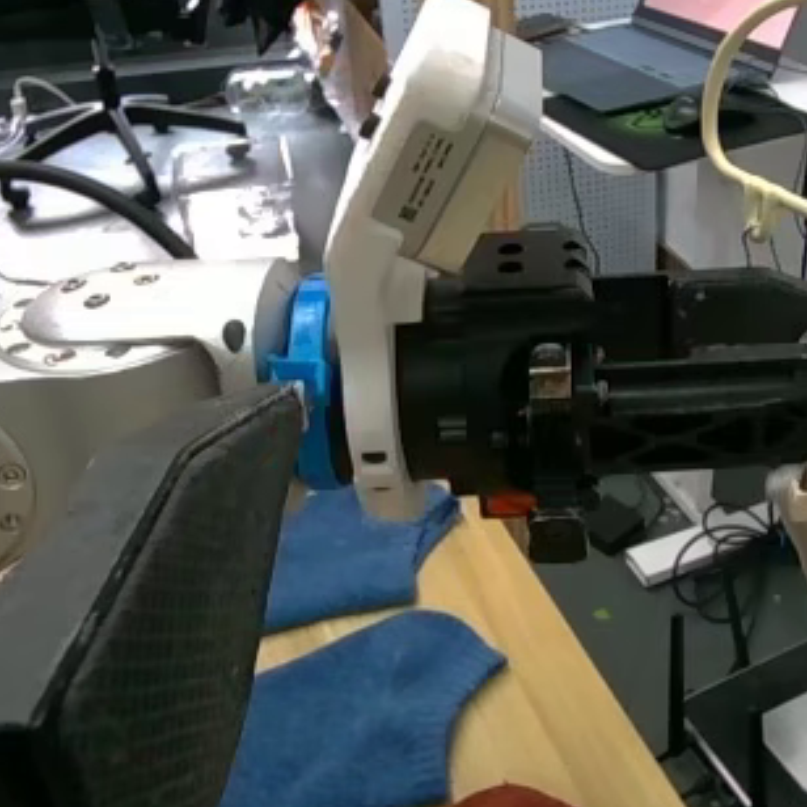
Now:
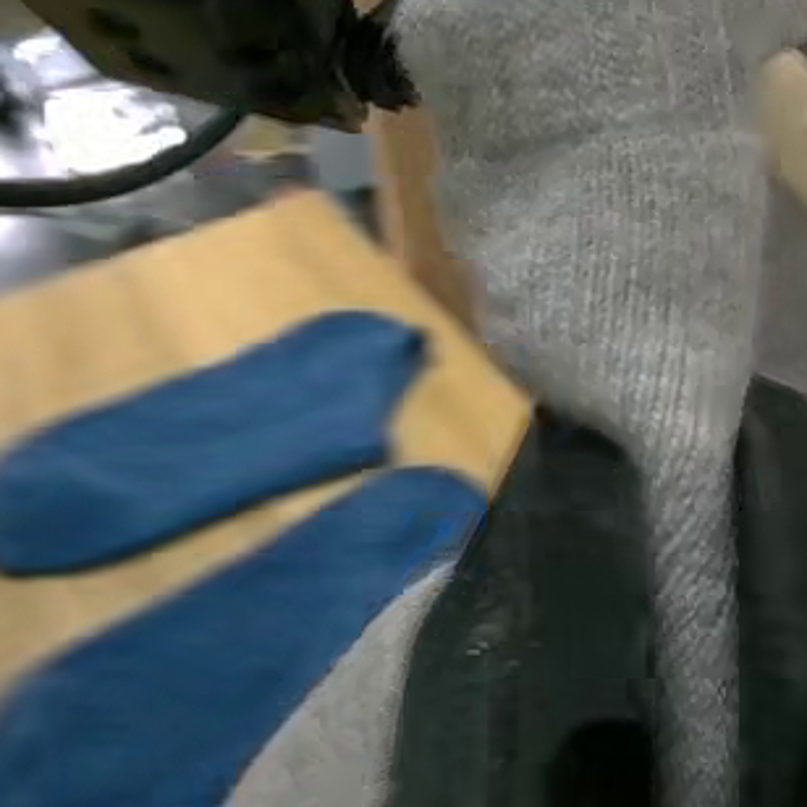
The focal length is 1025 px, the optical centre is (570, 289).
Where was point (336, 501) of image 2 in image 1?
[365, 631]
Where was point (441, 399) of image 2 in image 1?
[455, 557]
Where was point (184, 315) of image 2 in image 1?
hidden
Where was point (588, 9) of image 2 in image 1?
moved
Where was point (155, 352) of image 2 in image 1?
hidden
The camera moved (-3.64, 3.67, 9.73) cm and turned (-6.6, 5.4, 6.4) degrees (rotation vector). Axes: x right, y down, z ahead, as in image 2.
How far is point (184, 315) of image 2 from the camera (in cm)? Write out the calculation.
Match in image 1: hidden, so can't triangulate
Estimated depth ≈ 47.5 cm
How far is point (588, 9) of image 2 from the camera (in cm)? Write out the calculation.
Match in image 1: it moved, so can't triangulate
Estimated depth ≈ 8.5 cm
